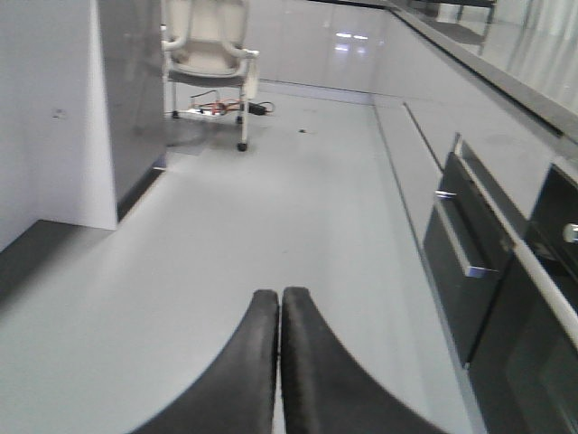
camera range to pixel (519, 260) (metres): 0.93
pixel (279, 118)/pixel (232, 226) closer to camera: pixel (232, 226)
pixel (251, 88) depth (metres): 2.60
pixel (294, 327) camera range (metres): 0.09
depth reading for pixel (190, 127) (metres): 2.94
Euclidean pixel (294, 327)–pixel (279, 118) (metres): 3.28
